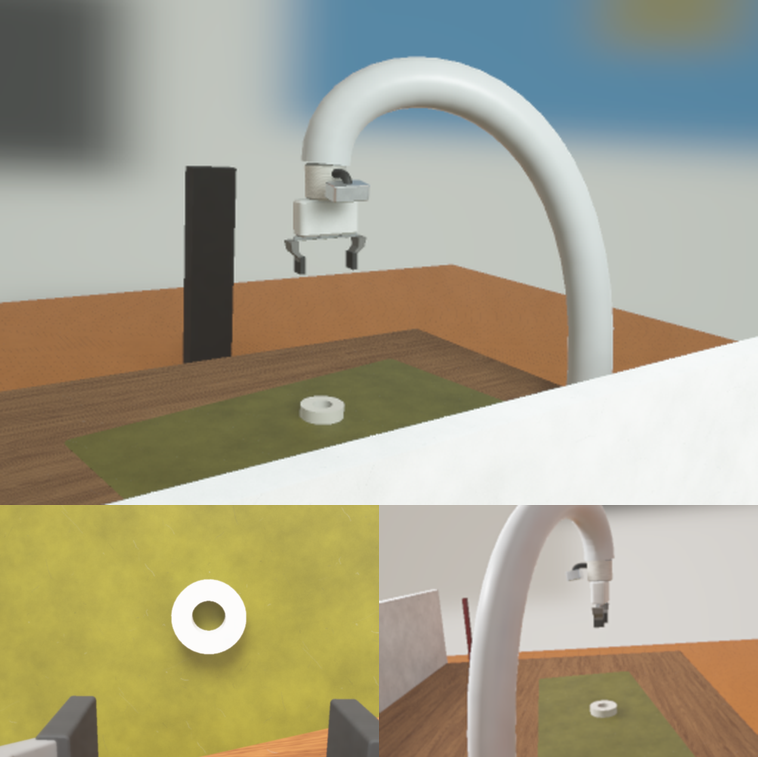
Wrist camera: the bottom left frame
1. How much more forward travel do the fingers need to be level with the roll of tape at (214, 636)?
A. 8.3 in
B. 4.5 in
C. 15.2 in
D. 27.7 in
A. 8.3 in
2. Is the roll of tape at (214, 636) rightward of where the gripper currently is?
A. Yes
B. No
A. Yes
